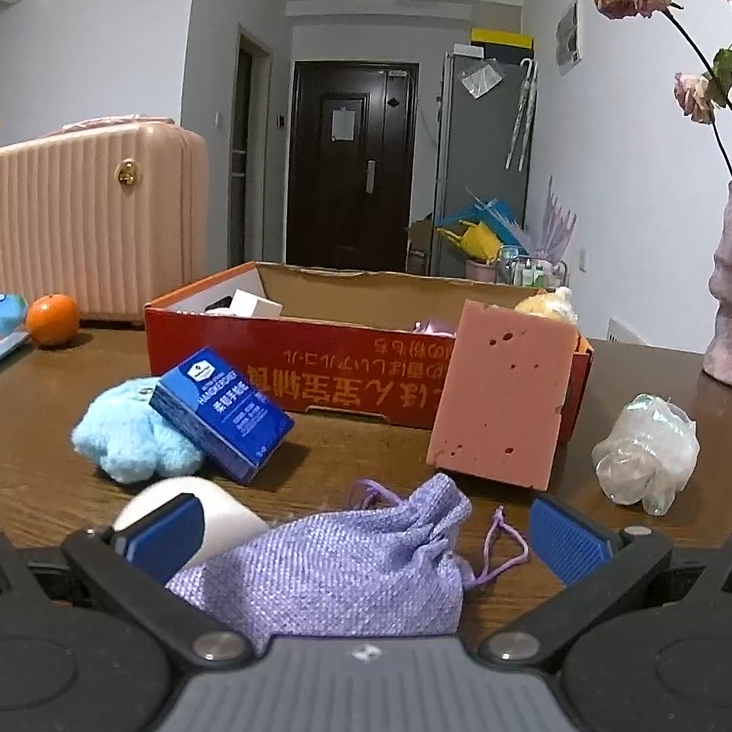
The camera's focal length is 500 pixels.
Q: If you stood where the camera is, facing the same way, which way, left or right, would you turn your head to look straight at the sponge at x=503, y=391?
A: right
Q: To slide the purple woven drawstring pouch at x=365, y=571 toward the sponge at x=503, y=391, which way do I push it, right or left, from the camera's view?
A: right
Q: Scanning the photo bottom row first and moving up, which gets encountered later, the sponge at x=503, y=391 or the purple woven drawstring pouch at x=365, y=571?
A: the sponge
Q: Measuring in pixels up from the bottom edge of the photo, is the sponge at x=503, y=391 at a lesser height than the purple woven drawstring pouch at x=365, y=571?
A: no
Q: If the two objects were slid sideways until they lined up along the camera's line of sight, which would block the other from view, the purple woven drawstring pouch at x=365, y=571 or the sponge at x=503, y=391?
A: the purple woven drawstring pouch
